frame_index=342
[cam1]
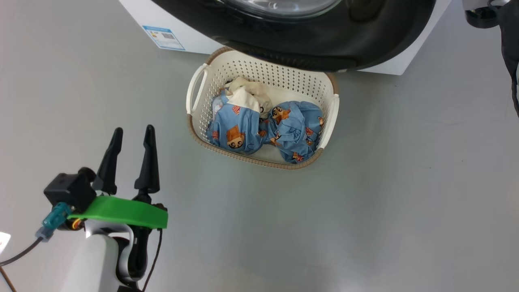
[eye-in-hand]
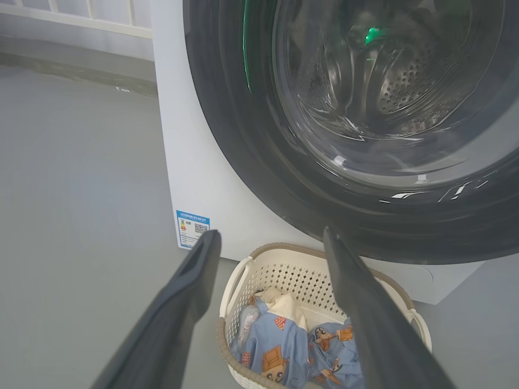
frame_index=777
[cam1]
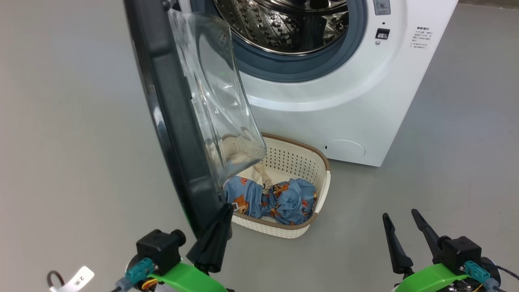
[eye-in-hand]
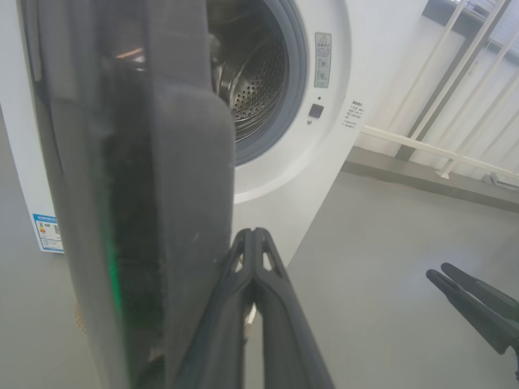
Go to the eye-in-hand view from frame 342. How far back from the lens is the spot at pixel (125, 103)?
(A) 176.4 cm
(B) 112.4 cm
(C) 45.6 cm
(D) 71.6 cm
B
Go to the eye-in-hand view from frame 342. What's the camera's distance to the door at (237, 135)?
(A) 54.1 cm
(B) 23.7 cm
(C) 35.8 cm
C
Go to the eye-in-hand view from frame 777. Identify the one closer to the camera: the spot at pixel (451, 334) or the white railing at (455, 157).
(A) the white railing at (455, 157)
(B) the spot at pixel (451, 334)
B
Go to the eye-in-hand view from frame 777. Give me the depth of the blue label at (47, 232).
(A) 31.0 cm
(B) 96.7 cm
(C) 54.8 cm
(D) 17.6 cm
C
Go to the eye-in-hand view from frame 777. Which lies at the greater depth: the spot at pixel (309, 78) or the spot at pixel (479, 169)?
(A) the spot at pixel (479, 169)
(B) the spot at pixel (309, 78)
A
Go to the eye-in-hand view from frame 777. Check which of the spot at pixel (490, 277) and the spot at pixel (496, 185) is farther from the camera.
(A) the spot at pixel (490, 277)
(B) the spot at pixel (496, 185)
B
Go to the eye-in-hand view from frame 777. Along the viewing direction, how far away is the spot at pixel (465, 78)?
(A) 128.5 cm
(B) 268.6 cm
A
